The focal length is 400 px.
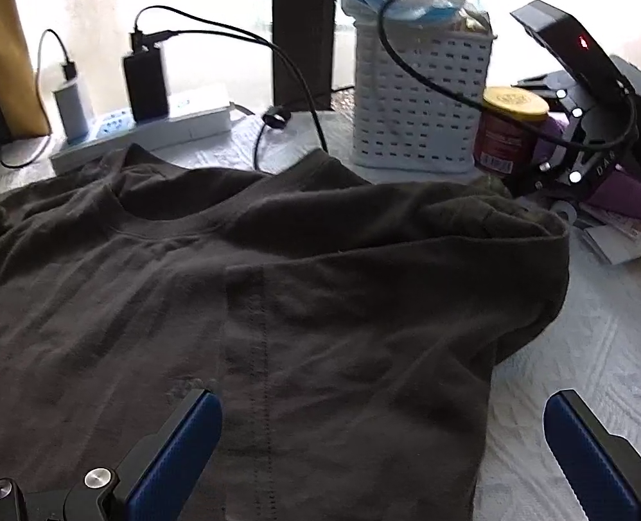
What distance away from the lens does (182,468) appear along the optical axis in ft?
0.268

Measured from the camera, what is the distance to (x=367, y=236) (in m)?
0.199

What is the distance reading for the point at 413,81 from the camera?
23.4cm

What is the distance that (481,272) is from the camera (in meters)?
0.166

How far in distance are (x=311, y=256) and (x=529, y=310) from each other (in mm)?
113

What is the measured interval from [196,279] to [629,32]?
556 mm

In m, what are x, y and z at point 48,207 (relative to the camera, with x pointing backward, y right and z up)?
(-0.266, -0.225, 0.045)

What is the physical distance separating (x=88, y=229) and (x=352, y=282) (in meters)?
0.190

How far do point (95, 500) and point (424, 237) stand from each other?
169mm

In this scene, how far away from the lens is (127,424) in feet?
0.504

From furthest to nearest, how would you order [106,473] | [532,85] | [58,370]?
[532,85] → [58,370] → [106,473]

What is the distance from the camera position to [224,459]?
142mm

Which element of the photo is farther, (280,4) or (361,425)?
(280,4)

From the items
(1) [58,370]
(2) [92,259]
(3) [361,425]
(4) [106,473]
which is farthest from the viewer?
(2) [92,259]

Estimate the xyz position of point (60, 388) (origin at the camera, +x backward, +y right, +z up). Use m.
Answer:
(-0.165, -0.138, -0.063)

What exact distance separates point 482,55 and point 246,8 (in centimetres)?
28.5

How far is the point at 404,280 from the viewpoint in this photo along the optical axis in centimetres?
18.4

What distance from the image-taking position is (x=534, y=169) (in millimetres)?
233

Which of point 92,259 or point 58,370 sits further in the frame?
point 92,259

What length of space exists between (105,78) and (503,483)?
0.551 m

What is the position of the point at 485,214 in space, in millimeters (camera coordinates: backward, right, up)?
(-167, 74, 22)

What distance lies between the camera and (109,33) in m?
0.375

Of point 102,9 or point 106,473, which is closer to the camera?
point 106,473
